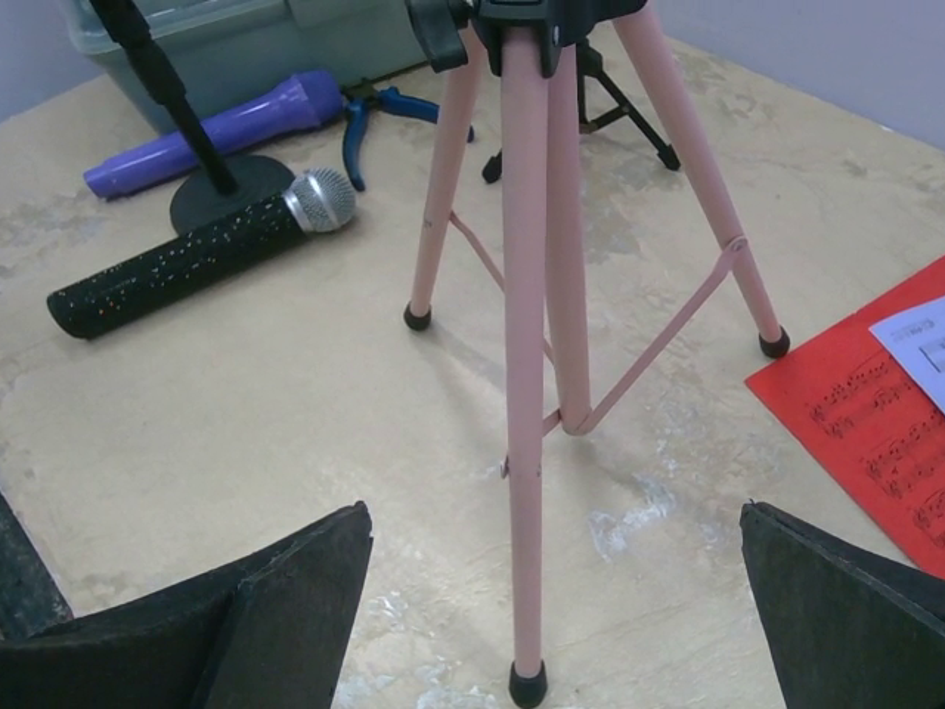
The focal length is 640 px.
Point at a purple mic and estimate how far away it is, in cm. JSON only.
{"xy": [303, 102], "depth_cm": 58.3}
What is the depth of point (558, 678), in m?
0.339
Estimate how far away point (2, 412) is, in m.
0.454
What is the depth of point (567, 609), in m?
0.359
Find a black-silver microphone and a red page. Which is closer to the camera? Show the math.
Black-silver microphone: pixel (160, 276), depth: about 47.9 cm
Red page: pixel (837, 390), depth: about 42.7 cm
Depths: 42.7 < 47.9
Answer: red page
